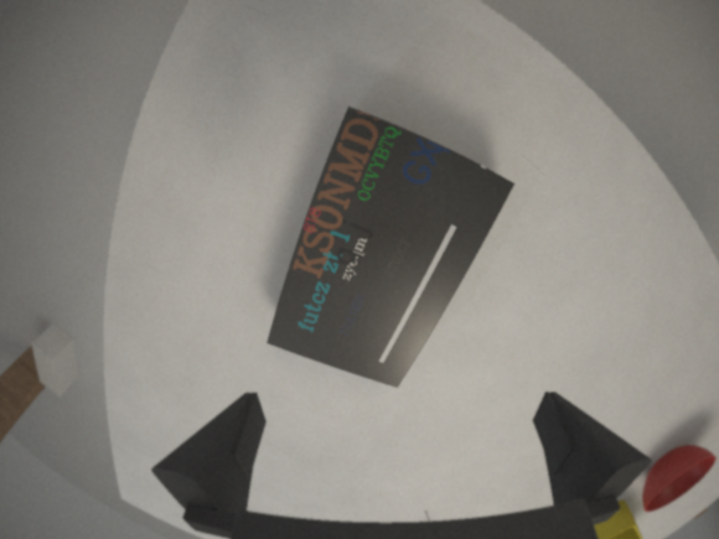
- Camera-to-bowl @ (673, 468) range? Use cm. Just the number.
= 28.1
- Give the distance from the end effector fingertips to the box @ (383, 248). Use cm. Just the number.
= 8.1
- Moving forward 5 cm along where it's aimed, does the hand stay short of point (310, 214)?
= Yes
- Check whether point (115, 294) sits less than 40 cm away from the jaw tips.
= Yes
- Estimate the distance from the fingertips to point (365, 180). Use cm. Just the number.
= 10.2
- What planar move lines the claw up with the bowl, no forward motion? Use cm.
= right: 37.1, then down: 23.5
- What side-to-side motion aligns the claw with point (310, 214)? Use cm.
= left: 4.3
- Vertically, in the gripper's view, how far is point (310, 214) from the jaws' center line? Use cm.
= up: 5.2
